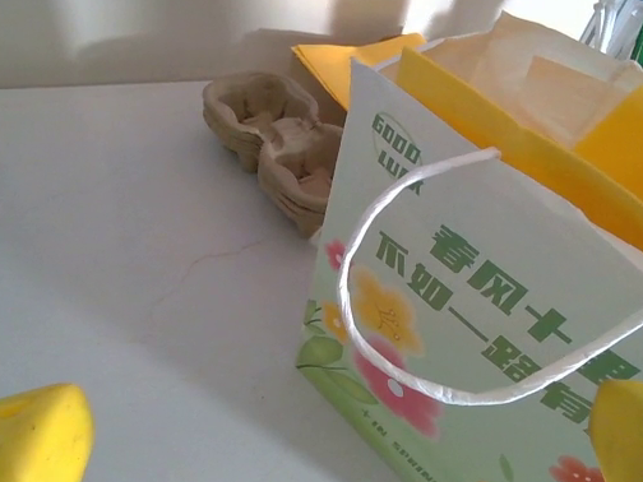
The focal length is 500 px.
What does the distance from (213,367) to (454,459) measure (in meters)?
0.187

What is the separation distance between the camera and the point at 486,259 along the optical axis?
0.192 meters

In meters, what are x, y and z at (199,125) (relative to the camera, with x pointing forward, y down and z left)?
(0.576, -0.133, 0.140)

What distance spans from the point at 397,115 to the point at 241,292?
27.2 centimetres

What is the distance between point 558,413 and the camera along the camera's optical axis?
0.203 m

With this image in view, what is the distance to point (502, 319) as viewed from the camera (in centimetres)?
20.0

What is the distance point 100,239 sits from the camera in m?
0.445

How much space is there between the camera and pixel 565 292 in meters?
0.172

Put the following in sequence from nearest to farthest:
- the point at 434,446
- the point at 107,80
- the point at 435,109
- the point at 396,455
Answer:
1. the point at 435,109
2. the point at 434,446
3. the point at 396,455
4. the point at 107,80

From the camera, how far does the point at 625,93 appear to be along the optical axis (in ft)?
0.783

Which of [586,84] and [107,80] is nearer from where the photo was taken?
[586,84]

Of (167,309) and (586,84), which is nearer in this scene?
(586,84)

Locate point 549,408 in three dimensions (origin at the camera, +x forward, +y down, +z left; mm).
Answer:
(206, 69, -94)

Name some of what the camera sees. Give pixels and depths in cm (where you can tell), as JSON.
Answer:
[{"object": "paper bag", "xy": [496, 300], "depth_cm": 19.8}, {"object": "white cord handle", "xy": [346, 300]}, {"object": "cardboard cup carrier", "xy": [273, 134], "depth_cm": 47.9}]

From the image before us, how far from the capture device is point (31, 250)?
425mm

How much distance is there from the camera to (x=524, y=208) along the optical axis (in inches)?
6.60

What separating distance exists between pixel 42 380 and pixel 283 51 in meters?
0.506

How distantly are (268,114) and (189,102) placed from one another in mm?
117
